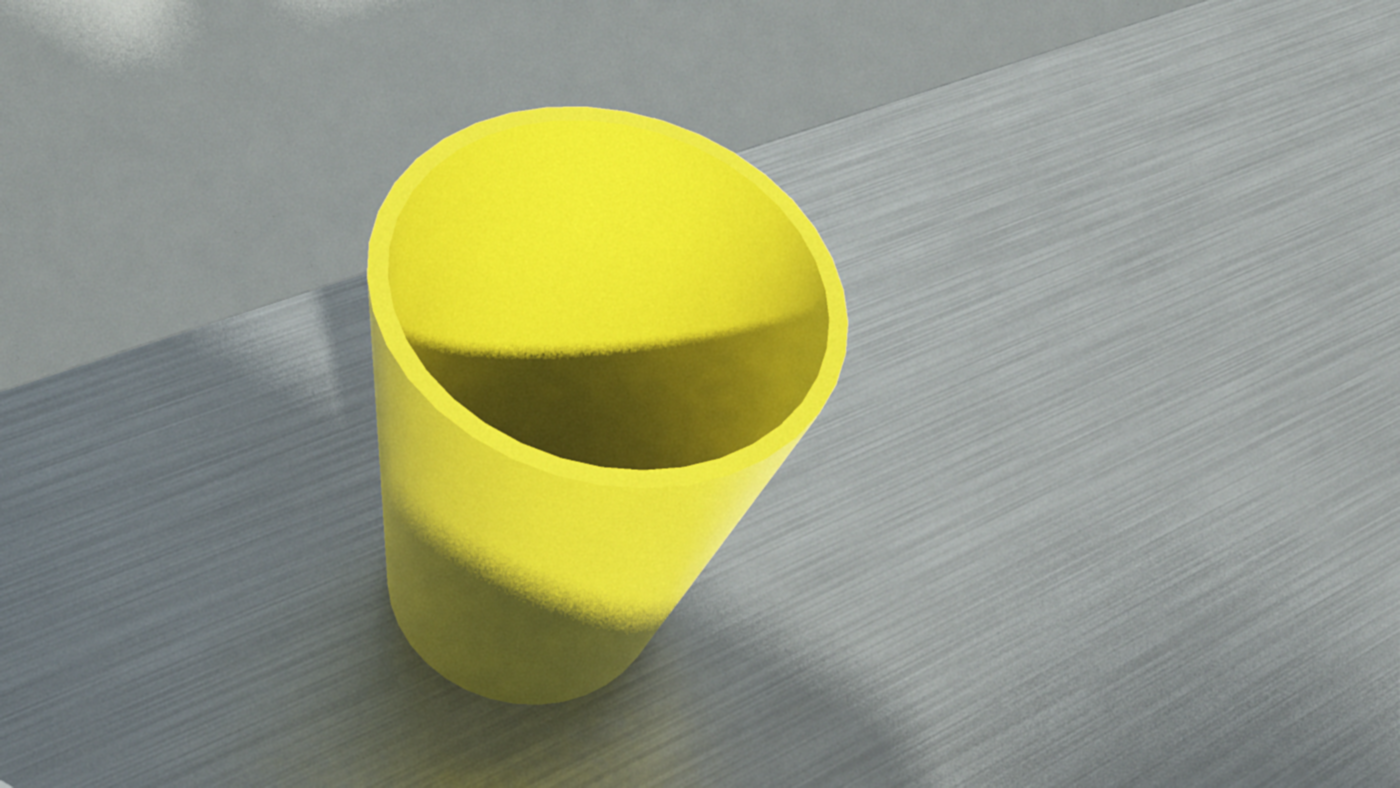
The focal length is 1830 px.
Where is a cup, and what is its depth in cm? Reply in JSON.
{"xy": [589, 356], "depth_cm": 33.8}
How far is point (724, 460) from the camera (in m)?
0.264
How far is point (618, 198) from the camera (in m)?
0.311
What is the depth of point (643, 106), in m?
1.507
